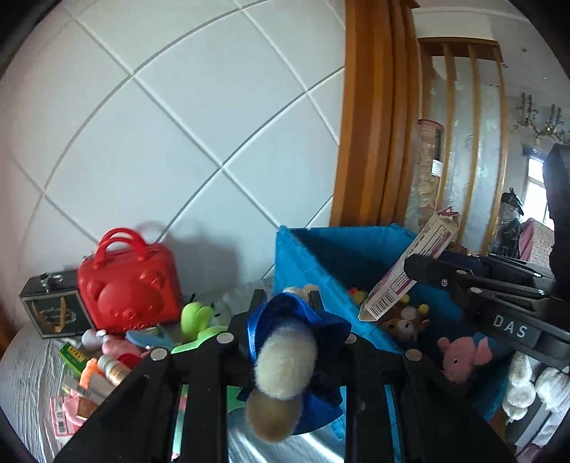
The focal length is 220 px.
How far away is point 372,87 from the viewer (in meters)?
0.658

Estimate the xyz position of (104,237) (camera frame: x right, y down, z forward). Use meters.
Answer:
(-0.454, -0.008, 0.418)

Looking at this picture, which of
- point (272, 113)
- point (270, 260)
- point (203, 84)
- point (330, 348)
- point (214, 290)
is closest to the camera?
point (330, 348)

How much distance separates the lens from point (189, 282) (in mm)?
689

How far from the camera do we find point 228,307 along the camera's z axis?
0.669 m

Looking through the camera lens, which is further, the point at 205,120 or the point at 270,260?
the point at 270,260

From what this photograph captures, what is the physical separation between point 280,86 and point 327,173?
15.44 inches

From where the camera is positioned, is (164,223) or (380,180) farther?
(380,180)

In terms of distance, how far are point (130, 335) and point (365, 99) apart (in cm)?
98.5

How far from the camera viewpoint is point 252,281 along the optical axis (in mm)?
830

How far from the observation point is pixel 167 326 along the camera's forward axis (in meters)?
0.516

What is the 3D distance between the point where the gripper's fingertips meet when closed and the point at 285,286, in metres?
0.364

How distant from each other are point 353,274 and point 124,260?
2.154ft

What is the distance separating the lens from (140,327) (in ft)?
1.513

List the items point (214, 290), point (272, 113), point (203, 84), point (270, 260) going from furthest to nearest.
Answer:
point (270, 260), point (214, 290), point (272, 113), point (203, 84)

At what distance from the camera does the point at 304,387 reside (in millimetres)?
70

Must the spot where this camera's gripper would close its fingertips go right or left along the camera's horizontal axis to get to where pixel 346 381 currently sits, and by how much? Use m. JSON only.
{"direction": "right", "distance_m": 0.024}

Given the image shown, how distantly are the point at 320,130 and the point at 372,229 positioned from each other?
0.419 m

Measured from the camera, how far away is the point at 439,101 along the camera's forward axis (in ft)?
3.311

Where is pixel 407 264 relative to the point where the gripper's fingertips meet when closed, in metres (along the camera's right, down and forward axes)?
(0.085, -0.019, 0.003)

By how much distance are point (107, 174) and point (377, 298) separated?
0.661 metres

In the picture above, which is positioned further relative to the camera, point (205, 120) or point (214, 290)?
point (214, 290)

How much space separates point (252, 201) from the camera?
28.15 inches

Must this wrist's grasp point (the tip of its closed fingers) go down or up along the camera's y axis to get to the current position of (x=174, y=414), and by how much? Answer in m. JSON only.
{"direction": "down", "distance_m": 0.022}

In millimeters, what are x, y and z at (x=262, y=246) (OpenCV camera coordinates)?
(-82, 20, 802)

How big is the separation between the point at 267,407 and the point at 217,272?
711 millimetres

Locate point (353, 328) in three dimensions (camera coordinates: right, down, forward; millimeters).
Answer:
(89, 112, 254)
